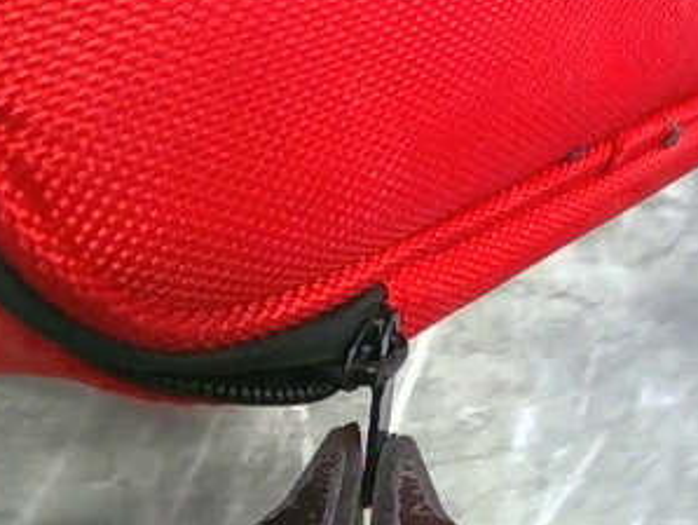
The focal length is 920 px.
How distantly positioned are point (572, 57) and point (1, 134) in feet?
0.282

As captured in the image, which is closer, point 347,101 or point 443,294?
point 347,101

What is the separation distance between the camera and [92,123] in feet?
0.302

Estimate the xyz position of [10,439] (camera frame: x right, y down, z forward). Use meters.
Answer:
(-0.066, 0.035, 0.182)

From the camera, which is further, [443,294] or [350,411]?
[350,411]

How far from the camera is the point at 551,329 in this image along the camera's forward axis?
287 millimetres

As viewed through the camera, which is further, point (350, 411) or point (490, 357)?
point (490, 357)

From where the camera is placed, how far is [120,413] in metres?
0.196

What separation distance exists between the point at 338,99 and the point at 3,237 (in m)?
0.041

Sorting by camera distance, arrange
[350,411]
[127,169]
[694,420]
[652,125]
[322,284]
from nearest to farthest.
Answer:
[127,169], [322,284], [652,125], [350,411], [694,420]

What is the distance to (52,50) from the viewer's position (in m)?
0.089

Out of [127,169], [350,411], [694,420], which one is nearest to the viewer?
[127,169]

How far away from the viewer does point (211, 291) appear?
0.105m

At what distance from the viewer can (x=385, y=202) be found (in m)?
0.119

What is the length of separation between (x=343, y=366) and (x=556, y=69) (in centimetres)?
5.5

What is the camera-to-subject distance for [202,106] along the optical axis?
9.9cm

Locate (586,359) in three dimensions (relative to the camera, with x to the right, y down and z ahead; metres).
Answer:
(0.079, 0.032, 0.299)

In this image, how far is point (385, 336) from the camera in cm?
12.3

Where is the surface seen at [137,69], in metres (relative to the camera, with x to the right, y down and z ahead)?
(-0.021, -0.019, 0.094)

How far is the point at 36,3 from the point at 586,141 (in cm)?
9.1

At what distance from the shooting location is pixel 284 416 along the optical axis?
22.2cm

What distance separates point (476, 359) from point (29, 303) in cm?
18.7
